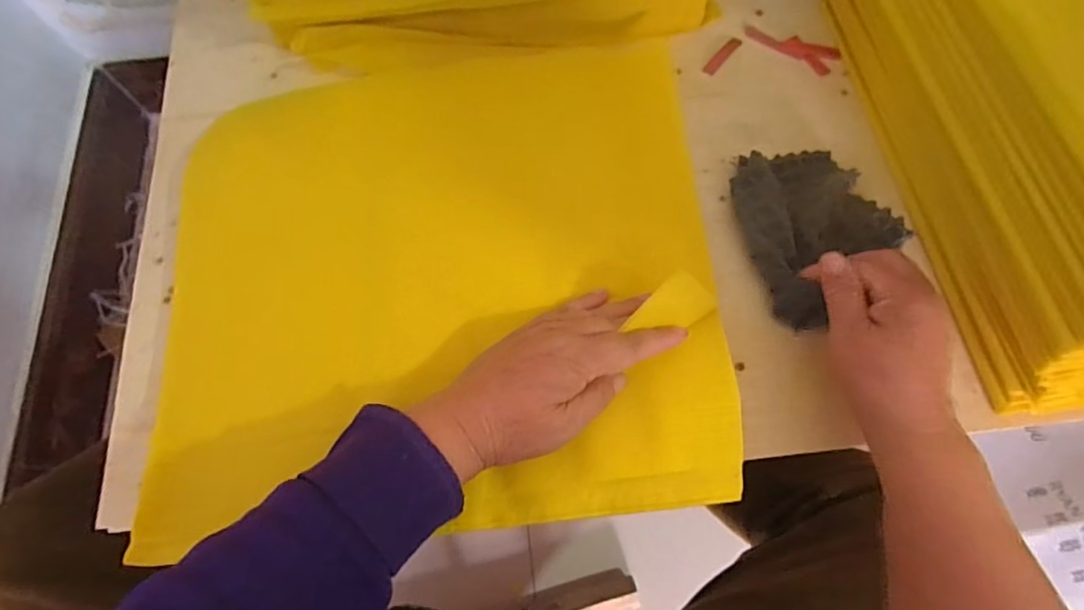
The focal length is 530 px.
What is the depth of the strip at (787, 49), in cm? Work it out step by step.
Opposite edges: (744, 30), (840, 59)
Physical span ~ 8.5 cm
Span in the image = sqrt((840 - 744)**2 + (59 - 30)**2) = 100 px
Depth = focal length * physical span / span in the image = 530 * 8.5 / 100 = 45.0 cm
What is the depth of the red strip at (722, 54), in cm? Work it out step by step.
Opposite edges: (737, 38), (705, 74)
Physical span ~ 4.0 cm
Span in the image = sqrt((737 - 705)**2 + (74 - 38)**2) = 48 px
Depth = focal length * physical span / span in the image = 530 * 4.0 / 48 = 44.2 cm
